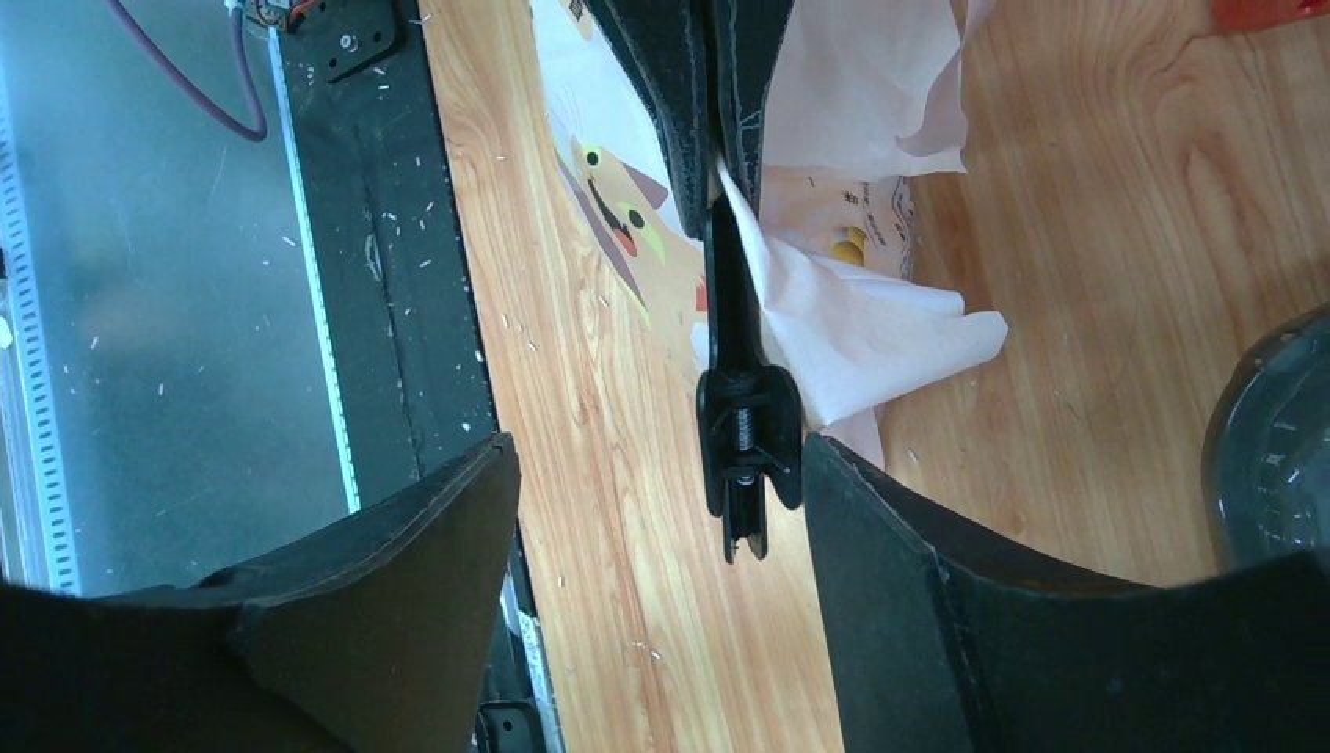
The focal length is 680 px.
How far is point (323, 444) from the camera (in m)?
0.458
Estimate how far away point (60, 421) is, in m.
0.586
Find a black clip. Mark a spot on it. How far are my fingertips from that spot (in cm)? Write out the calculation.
Where the fingertips would meet: pixel (631, 454), depth ≈ 14.9 cm
Black clip: pixel (750, 408), depth ≈ 15.9 cm
Forward = object depth − fingertip depth = 15.9 − 14.9 = 1.0 cm
Right of the fingertips ≈ 2.8 cm
Down from the fingertips ≈ -1.0 cm
Distance = √(forward² + right² + down²) = √(1.0² + 2.8² + (-1.0)²) = 3.1 cm
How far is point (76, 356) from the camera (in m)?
0.577
